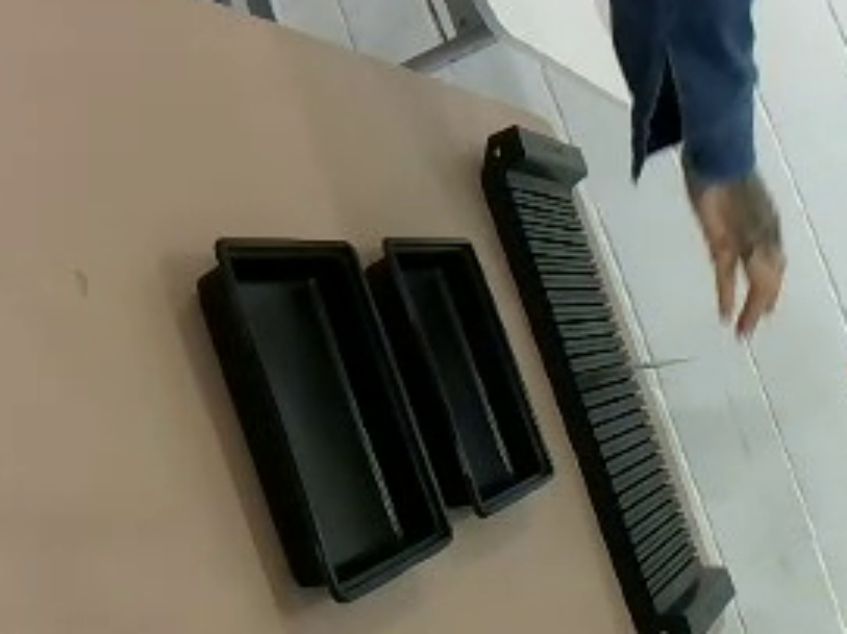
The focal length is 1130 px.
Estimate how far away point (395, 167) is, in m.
0.828
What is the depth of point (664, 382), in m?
2.202
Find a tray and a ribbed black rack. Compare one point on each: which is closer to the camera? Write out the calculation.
Tray: pixel (292, 320), depth ≈ 62.8 cm
Ribbed black rack: pixel (679, 594), depth ≈ 100.2 cm
Comparison: 62.8 < 100.2
Closer: tray
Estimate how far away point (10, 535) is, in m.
0.396
